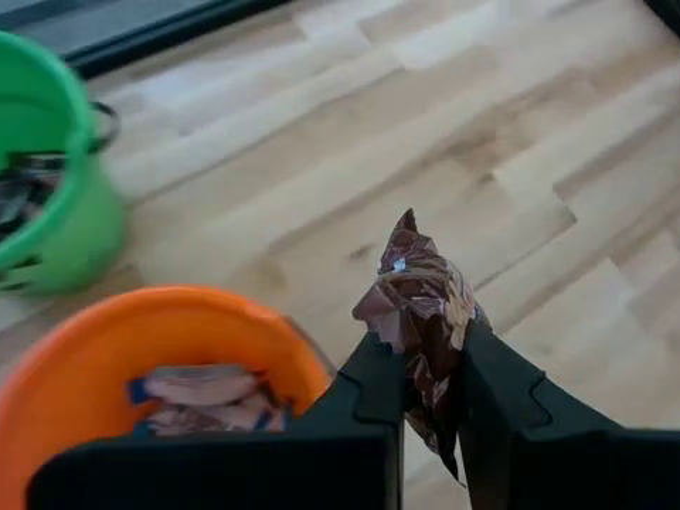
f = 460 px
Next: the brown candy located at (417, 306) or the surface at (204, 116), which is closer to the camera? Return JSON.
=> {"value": "brown candy located at (417, 306)"}
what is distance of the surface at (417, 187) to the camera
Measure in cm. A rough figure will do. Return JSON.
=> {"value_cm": 43}
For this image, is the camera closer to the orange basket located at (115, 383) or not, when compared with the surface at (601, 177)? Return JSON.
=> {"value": true}
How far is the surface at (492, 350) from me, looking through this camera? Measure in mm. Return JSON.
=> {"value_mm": 84}
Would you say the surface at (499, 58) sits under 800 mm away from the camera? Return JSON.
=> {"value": true}
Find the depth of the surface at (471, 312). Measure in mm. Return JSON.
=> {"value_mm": 103}
